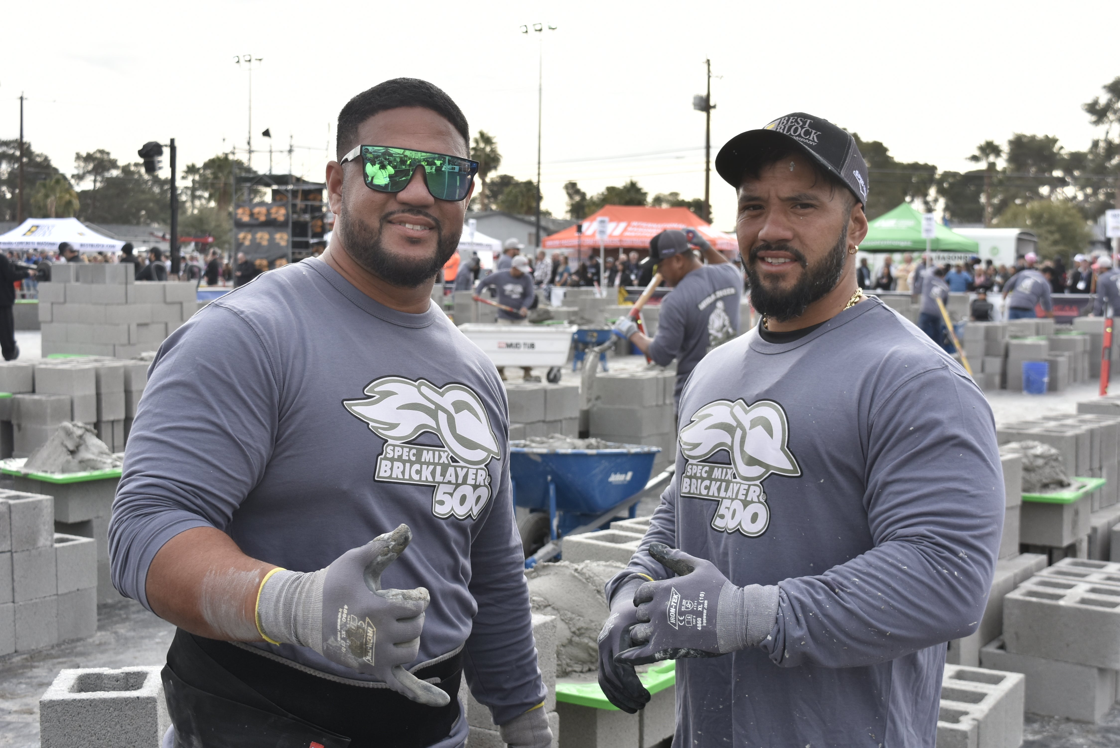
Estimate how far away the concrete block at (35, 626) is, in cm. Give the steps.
Edges: (35, 599), (35, 648)
Real span ≈ 28.8 cm
Span in the image = 648 − 599 = 49 px
Focal length ≈ 1000 px
Depth = focal length × real span ÷ span in the image = 1000 × 28.8 ÷ 49 = 587.8 cm
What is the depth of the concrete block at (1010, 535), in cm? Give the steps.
Edges: (1010, 506), (1008, 558)
Real span ≈ 31.5 cm
Span in the image = √((1010 − 1008)² + (558 − 506)²) = 52 px
Depth = focal length × real span ÷ span in the image = 1000 × 31.5 ÷ 52 = 605.8 cm
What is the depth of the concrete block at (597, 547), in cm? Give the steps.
Edges: (562, 543), (639, 545)
Real span ≈ 36.5 cm
Span in the image = √((639 − 562)² + (545 − 543)²) = 77 px
Depth = focal length × real span ÷ span in the image = 1000 × 36.5 ÷ 77 = 474.0 cm
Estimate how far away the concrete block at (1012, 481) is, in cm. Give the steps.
Edges: (1010, 453), (1016, 506)
Real span ≈ 31.3 cm
Span in the image = √((1016 − 1010)² + (506 − 453)²) = 53 px
Depth = focal length × real span ÷ span in the image = 1000 × 31.3 ÷ 53 = 590.6 cm
